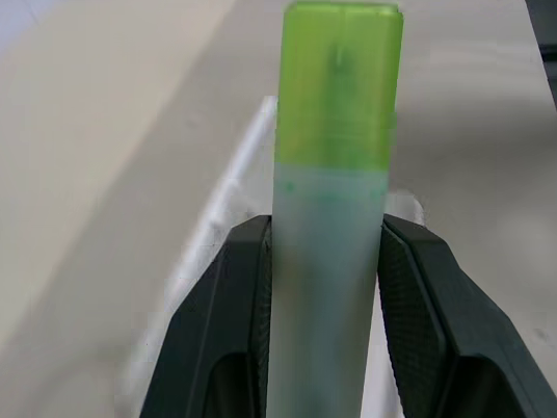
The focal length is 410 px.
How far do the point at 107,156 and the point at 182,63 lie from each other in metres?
0.169

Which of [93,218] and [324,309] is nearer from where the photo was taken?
[324,309]

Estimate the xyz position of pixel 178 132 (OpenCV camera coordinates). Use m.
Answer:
(-0.102, -0.079, 0.422)

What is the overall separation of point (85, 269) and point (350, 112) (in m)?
0.300

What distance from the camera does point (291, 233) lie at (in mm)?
88

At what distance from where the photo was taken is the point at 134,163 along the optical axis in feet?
1.326

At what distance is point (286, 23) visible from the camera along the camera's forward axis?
0.275 ft

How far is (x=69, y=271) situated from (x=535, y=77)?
0.434m

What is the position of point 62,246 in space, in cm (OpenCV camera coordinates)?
(-17.9, 3.1, 34.9)

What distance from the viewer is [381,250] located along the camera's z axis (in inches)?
3.48

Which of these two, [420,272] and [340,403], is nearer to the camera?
[420,272]

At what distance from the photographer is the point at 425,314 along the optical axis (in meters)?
0.063

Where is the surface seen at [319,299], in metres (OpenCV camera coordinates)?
(0.009, 0.019, 0.088)

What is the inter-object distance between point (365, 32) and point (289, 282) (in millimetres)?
54

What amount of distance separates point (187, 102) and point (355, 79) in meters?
0.404

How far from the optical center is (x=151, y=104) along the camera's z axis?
472mm

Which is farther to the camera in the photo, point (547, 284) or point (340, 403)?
point (547, 284)

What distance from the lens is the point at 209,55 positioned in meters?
0.516

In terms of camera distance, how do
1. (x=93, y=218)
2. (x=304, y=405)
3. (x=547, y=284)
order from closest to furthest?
(x=304, y=405) → (x=547, y=284) → (x=93, y=218)

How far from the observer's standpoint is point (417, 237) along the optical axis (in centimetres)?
7.7

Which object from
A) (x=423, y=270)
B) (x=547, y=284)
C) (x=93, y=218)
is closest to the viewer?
(x=423, y=270)

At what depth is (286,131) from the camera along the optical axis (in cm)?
8.6
